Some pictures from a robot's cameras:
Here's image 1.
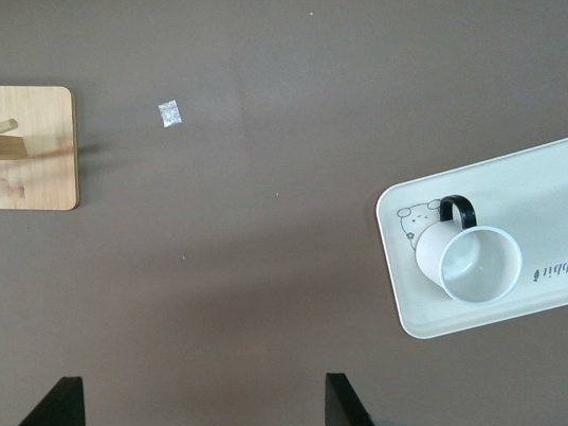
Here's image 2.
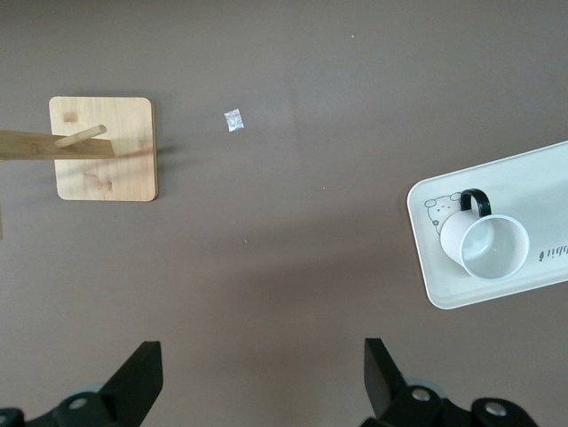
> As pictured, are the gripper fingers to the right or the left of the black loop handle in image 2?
Left
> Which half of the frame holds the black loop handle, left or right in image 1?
Right
